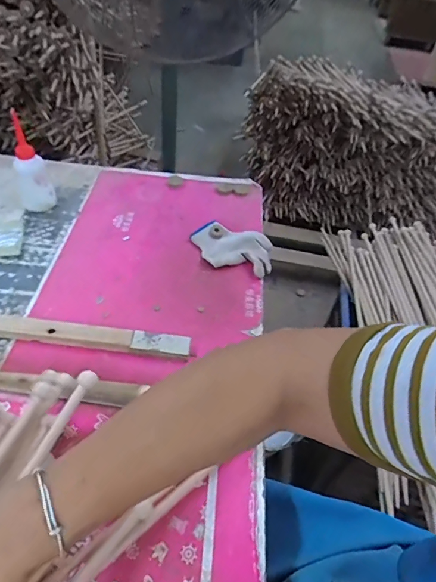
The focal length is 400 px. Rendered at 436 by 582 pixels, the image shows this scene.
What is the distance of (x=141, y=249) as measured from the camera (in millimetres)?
708

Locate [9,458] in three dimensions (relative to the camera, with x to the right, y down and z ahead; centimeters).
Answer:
(-20.2, 16.2, 38.9)

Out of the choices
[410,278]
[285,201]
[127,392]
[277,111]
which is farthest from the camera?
[285,201]

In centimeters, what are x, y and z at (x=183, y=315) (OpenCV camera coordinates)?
(-5.3, 3.8, 61.6)

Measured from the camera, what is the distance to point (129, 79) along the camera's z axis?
2185 mm

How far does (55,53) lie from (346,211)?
1.170 m

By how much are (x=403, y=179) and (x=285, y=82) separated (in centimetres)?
58.3

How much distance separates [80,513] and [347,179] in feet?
5.204

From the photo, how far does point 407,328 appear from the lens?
0.815ft

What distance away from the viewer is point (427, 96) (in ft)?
6.385

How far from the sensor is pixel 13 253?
681 mm

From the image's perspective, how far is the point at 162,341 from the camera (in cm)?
56.3

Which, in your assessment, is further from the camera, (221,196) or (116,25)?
(116,25)

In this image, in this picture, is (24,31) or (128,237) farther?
(24,31)

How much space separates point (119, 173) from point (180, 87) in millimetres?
1569

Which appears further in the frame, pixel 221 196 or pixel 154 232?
pixel 221 196

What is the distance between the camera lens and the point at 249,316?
62.4 cm

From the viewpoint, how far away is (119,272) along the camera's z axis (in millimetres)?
666

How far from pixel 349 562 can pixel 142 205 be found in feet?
2.142

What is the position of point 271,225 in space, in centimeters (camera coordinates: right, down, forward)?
(22.2, -26.9, 165.7)

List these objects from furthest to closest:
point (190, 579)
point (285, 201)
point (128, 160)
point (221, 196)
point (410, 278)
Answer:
point (128, 160)
point (285, 201)
point (410, 278)
point (221, 196)
point (190, 579)

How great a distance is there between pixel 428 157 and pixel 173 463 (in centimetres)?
159.0

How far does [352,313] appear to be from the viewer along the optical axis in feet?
3.288
